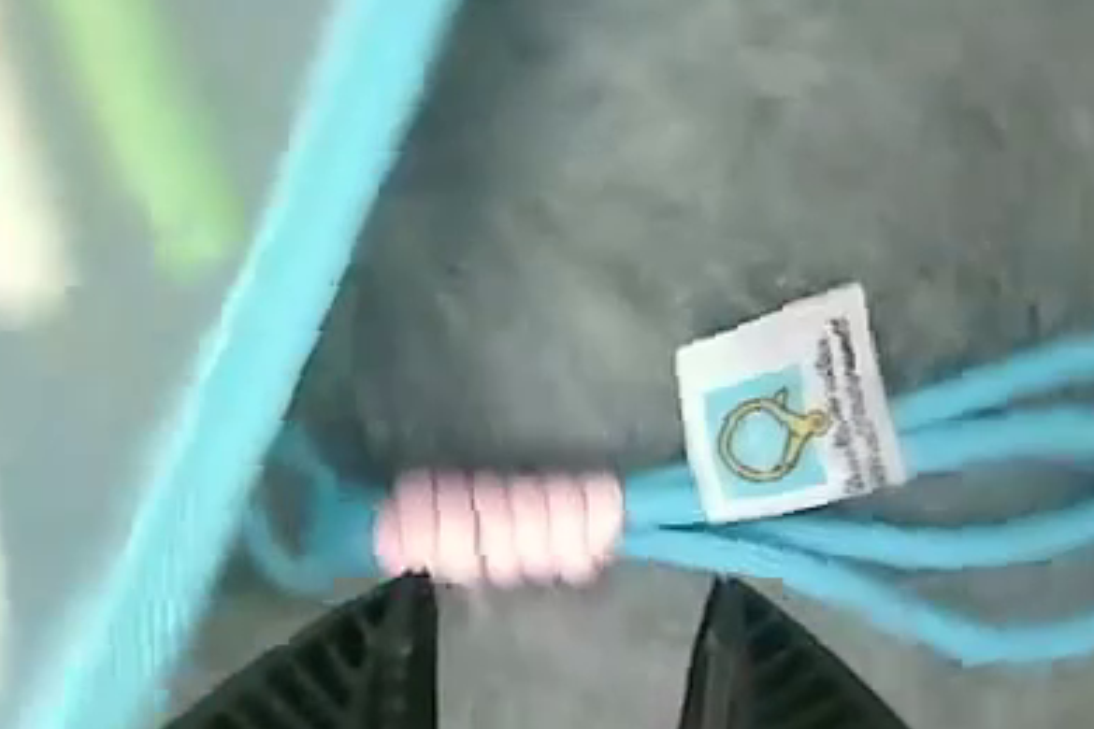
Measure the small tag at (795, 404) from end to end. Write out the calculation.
True size ≈ 3.0 cm
Edges: (685, 431), (881, 384)
Apparent size = √((881 − 685)² + (431 − 384)²) = 202 px
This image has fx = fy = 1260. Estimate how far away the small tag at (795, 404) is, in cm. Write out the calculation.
Distance from the camera = focal length × true size / apparent size = 1260 × 3.0 / 202 = 18.7 cm
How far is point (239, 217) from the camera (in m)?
0.187
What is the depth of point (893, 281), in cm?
18.5
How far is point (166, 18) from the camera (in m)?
0.179
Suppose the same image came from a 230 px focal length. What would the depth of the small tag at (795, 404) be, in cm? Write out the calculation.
Distance from the camera = focal length × true size / apparent size = 230 × 3.0 / 202 = 3.4 cm
